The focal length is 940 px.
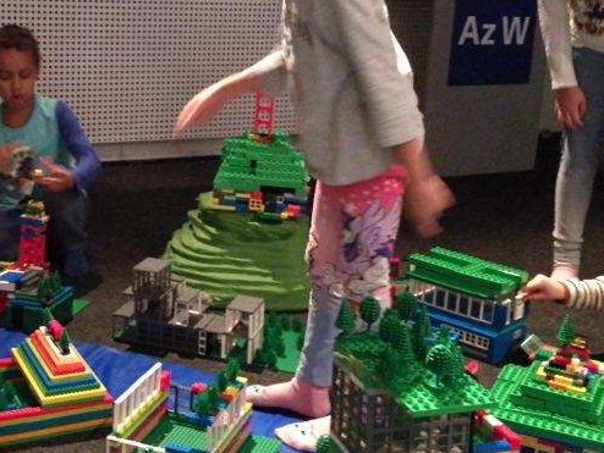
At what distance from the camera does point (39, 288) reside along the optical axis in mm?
2857

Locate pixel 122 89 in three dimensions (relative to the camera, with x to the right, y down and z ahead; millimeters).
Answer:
(-967, -741, 5009)

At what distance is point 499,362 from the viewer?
295 cm

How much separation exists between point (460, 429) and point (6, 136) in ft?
7.05

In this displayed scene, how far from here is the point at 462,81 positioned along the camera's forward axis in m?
5.10

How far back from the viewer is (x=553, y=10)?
3.14m

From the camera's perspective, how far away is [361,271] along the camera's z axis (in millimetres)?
2195

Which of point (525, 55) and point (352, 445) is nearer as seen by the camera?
point (352, 445)

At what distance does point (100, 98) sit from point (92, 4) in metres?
0.50

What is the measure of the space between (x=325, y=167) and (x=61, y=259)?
169 cm

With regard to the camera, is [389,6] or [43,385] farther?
[389,6]

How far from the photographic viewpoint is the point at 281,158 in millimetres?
3356

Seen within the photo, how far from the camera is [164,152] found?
529cm

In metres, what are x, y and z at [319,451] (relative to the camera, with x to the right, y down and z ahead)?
(0.03, 0.45, 1.98)

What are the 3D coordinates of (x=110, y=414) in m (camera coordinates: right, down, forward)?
(-0.48, 0.47, 2.35)

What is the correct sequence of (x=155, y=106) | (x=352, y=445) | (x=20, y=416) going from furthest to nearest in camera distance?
(x=155, y=106)
(x=20, y=416)
(x=352, y=445)

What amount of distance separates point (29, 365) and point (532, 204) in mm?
3063

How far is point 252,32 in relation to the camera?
5.37 m

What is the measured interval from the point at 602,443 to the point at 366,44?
107 centimetres

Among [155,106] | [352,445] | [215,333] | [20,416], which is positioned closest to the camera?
[352,445]

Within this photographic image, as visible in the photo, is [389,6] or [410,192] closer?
[410,192]

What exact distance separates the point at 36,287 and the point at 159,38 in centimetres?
249

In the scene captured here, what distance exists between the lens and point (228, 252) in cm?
324
